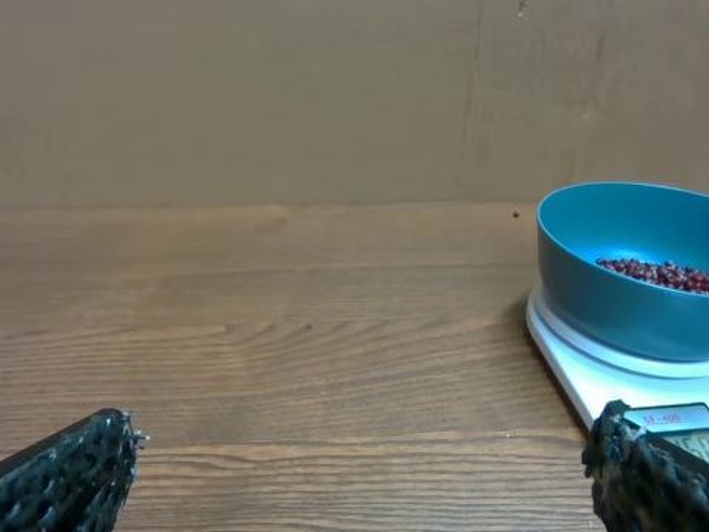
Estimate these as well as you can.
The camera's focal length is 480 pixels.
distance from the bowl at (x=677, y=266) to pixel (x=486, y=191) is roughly 28.2 centimetres
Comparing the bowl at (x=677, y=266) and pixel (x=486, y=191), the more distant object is pixel (x=486, y=191).
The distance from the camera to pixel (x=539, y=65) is 54.5 centimetres.
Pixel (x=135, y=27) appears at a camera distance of 51.6 centimetres.
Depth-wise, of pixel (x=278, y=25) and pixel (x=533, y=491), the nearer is pixel (x=533, y=491).
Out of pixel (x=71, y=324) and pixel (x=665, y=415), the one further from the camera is pixel (x=71, y=324).
